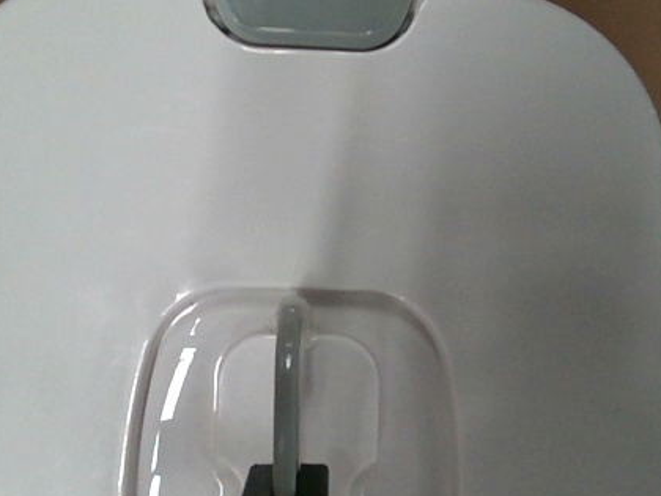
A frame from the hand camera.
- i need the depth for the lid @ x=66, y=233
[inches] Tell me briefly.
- 8.0 inches.
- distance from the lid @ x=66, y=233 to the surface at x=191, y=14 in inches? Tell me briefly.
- About 3.4 inches, straight-line.
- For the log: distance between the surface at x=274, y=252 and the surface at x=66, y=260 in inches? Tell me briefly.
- approx 2.7 inches
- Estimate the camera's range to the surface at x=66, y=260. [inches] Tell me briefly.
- 7.9 inches.
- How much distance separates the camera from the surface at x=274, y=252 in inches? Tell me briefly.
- Around 8.2 inches.
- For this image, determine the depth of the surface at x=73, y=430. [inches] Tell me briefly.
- Somewhere near 7.6 inches.
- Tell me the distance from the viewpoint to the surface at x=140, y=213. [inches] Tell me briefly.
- About 8.2 inches from the camera.
